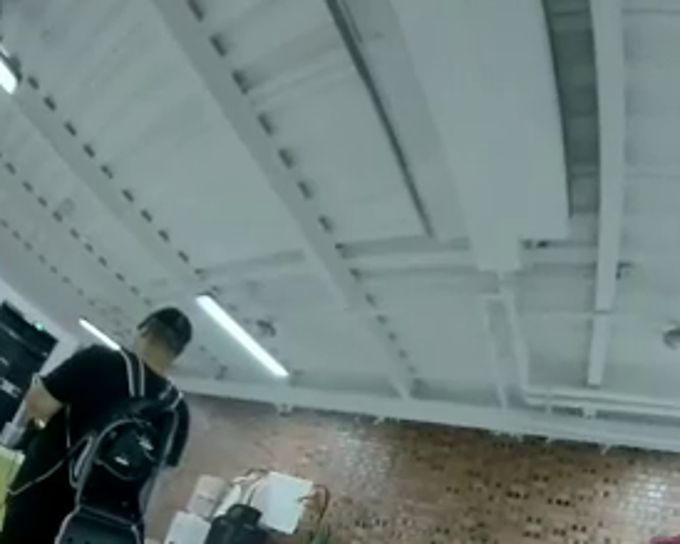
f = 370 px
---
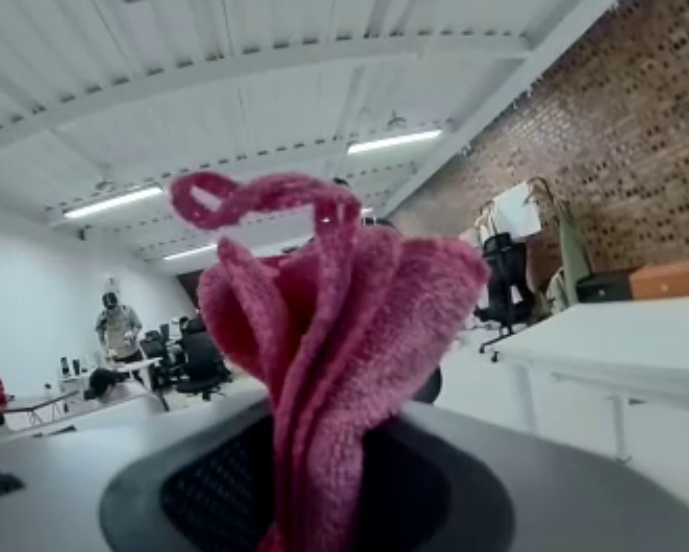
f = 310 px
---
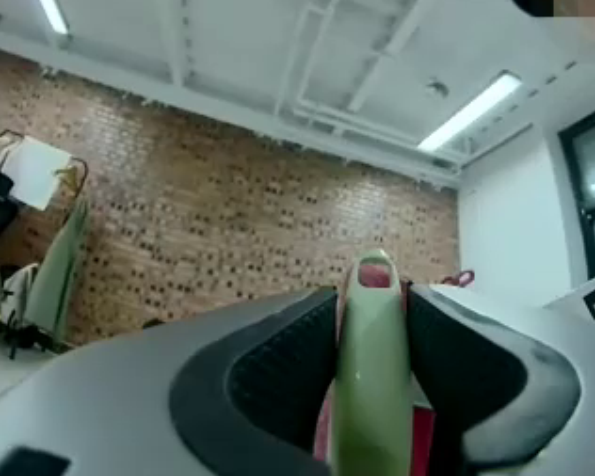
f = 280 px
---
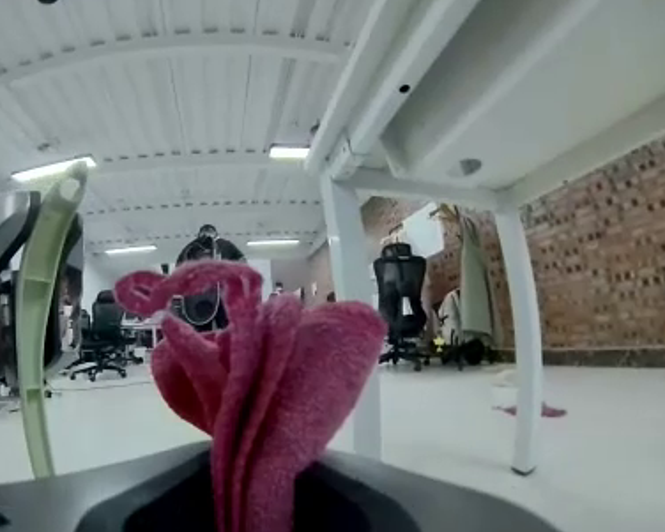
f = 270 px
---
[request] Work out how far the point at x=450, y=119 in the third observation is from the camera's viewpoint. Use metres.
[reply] About 1.93 metres
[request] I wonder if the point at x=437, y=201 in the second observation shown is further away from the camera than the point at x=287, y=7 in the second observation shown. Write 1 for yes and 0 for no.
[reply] 1
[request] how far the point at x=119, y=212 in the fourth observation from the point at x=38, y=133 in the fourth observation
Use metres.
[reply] About 2.36 metres
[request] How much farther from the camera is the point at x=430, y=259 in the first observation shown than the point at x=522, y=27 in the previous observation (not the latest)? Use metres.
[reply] 1.28 metres
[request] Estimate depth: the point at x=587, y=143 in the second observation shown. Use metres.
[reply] About 2.32 metres
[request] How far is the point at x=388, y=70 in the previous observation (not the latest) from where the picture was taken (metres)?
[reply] About 2.07 metres
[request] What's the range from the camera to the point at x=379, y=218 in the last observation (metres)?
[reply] About 4.26 metres
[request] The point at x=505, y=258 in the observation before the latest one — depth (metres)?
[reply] About 2.30 metres
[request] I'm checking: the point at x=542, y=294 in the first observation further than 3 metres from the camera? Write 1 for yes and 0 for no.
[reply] 0
